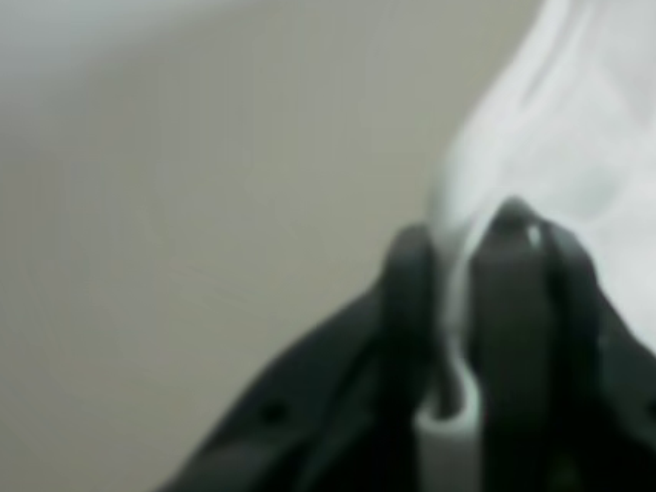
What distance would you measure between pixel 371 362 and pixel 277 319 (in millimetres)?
143

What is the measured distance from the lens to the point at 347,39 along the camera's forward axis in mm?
261

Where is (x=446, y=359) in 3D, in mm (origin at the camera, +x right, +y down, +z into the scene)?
(14, 13, 95)

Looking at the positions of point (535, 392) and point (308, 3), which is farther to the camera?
point (308, 3)

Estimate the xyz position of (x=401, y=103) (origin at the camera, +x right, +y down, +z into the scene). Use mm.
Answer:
(23, -42, 252)

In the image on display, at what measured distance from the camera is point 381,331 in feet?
0.32

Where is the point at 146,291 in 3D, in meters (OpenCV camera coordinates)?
(-0.049, 0.014, 0.248)

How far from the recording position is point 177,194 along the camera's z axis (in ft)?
0.84

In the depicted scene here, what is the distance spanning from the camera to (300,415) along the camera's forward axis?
0.09 meters

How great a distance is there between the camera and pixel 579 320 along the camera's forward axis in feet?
0.30

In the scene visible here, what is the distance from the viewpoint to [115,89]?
0.881 ft

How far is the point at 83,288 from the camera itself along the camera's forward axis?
25.1 centimetres

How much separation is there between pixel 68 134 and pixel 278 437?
20.4 centimetres

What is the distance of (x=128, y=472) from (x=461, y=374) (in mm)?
162

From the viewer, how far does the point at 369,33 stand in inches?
10.28

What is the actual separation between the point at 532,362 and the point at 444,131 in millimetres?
164

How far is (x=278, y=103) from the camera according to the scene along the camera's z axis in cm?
25.8

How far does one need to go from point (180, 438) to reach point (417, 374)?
0.15 m

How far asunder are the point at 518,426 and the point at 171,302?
0.559 feet
